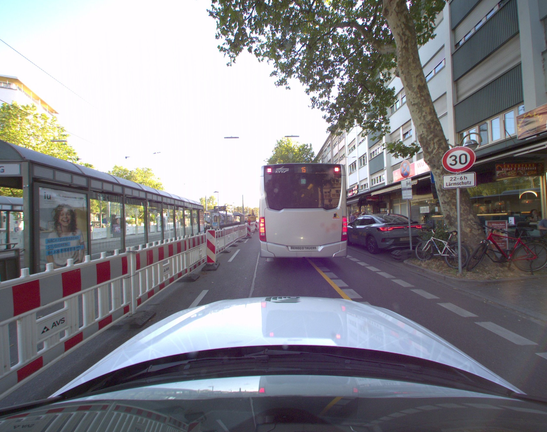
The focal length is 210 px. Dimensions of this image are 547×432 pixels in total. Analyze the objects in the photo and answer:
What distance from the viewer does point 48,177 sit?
4631 mm

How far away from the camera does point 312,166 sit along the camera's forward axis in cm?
599

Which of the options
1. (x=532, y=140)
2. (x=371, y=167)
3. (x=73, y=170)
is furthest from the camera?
(x=371, y=167)

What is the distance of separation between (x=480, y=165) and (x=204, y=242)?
12.0m

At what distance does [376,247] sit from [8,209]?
714 inches

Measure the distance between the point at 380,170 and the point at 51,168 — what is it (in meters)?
21.6

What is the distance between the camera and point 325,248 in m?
5.87

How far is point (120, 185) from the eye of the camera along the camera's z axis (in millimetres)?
6830

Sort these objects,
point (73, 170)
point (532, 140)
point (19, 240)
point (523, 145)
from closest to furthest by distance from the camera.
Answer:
point (73, 170) → point (532, 140) → point (523, 145) → point (19, 240)

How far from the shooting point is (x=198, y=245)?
6.70 meters

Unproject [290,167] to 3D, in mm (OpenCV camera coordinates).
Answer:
(501, -1350, 5985)

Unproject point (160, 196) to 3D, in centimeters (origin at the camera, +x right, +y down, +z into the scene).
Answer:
(-505, -88, 970)

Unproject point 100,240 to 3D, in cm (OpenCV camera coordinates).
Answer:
(-208, 28, 262)

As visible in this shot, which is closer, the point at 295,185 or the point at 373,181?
the point at 295,185

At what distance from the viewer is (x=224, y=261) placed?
7.45 metres

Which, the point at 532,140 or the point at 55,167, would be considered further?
the point at 532,140

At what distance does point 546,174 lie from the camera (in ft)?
25.4

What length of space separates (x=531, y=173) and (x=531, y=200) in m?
1.44

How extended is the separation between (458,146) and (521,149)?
13.8 feet

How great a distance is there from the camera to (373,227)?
834cm

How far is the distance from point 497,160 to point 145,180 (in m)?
64.7

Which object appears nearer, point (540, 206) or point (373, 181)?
point (540, 206)

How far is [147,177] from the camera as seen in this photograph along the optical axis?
191ft
